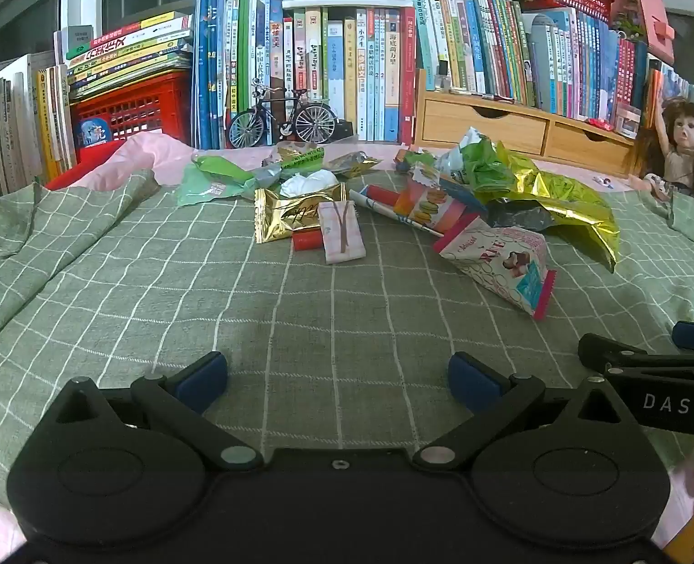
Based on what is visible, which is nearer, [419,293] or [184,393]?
[184,393]

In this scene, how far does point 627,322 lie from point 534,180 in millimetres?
158

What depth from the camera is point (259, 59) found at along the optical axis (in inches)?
16.96

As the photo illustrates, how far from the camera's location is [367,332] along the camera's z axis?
17.2cm

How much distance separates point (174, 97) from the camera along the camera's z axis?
0.40 meters

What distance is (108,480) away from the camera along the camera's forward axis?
4.1 centimetres

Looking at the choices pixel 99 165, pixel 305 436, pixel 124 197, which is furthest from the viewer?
pixel 99 165

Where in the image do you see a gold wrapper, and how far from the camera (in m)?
[288, 213], 0.234 m

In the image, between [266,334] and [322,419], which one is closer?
[322,419]

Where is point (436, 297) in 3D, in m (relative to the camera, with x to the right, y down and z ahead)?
(0.052, 0.009, 0.194)

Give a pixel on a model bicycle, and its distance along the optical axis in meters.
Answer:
[283, 119], 0.484 meters

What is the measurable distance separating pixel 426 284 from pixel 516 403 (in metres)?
0.13

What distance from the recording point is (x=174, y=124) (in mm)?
429

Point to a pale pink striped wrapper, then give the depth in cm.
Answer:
(342, 233), 21.9 cm

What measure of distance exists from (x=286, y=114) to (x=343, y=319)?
16.65 inches

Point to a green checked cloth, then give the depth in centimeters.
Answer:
(297, 315), 18.0 centimeters

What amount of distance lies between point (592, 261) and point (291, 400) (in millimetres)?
258

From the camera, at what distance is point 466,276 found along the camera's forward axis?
212 millimetres

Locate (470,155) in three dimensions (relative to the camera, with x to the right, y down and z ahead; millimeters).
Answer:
(109, -109, 269)

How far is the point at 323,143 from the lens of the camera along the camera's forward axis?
0.48m

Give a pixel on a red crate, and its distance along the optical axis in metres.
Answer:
[133,108], 0.406 metres

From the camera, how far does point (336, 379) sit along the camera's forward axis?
0.15m
